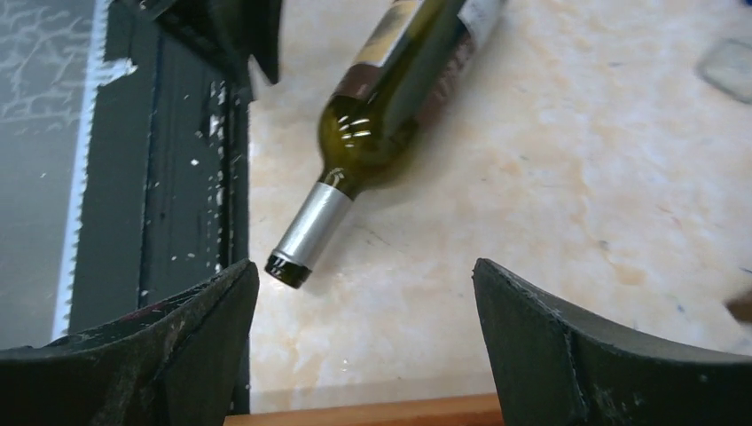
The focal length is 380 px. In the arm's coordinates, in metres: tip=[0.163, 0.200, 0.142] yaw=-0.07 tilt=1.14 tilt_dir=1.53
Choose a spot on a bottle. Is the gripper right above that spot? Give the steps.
Bottle: at (395, 88)
Where the gripper would land: (379, 294)
Gap right in the picture ≈ 0.013 m
Gap up in the picture ≈ 0.125 m
Picture right, in the arm's axes = (cos(yaw), sin(yaw)) = (cos(-0.07), sin(-0.07)) = (0.998, -0.070)
Picture up, in the arm's axes = (-sin(yaw), cos(yaw)) = (0.070, 0.998)
Move = gap right × picture right + gap up × picture up = 0.013 × (0.998, -0.070) + 0.125 × (0.070, 0.998) = (0.022, 0.124) m
New position = tip + move = (0.163, 0.200) + (0.022, 0.124) = (0.185, 0.324) m
Length of the move = √(0.022² + 0.124²) = 0.126 m
Lined up (within 0.02 m)? 0.126 ≥ 0.02, so no
